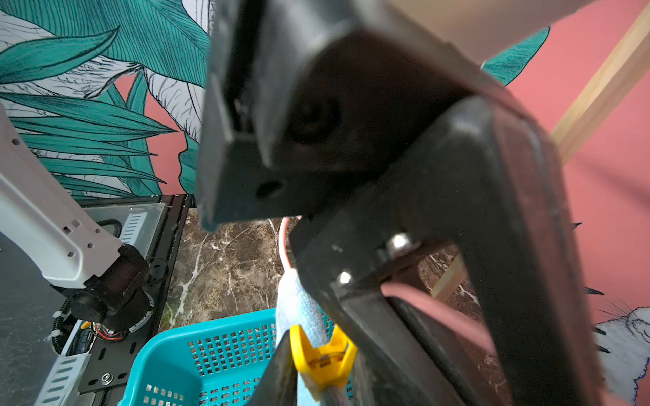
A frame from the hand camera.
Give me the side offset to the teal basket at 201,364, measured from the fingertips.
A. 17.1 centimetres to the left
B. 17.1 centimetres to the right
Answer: A.
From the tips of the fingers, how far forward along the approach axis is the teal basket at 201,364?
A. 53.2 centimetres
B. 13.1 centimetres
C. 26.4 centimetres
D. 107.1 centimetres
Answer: B.
